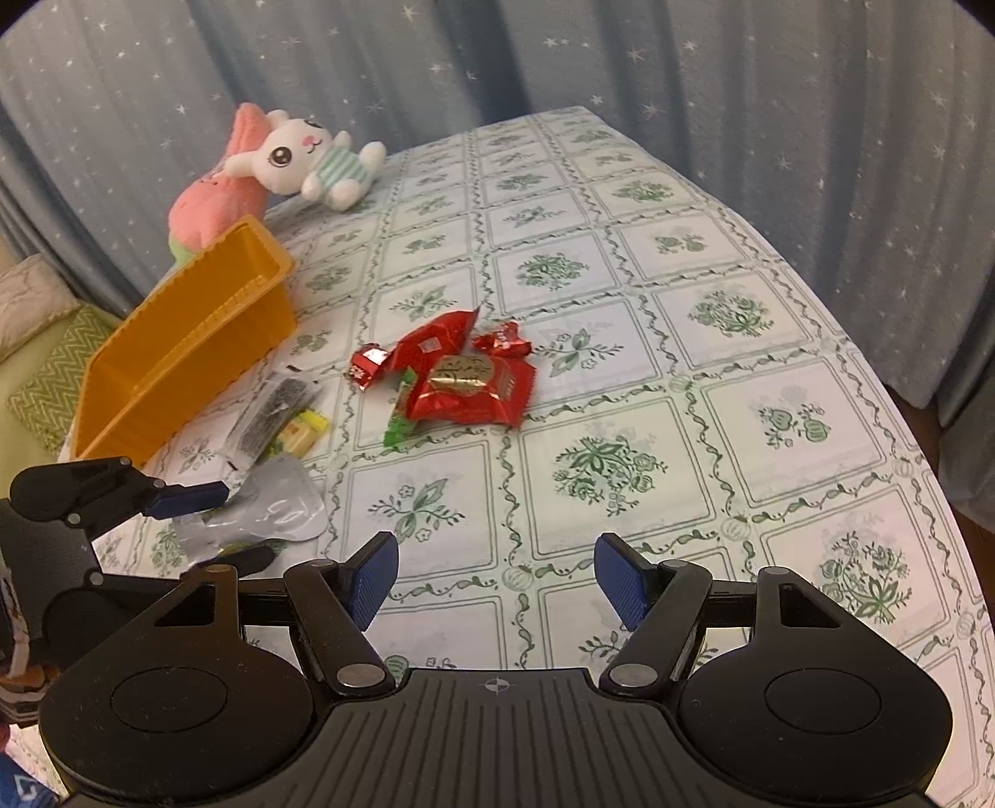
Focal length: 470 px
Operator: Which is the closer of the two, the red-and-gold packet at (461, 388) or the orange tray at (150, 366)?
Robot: the red-and-gold packet
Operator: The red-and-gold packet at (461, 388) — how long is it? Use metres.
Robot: about 0.06 m
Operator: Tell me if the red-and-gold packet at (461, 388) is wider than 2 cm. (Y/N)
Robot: Y
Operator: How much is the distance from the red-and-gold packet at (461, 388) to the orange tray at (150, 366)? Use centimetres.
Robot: about 43 cm
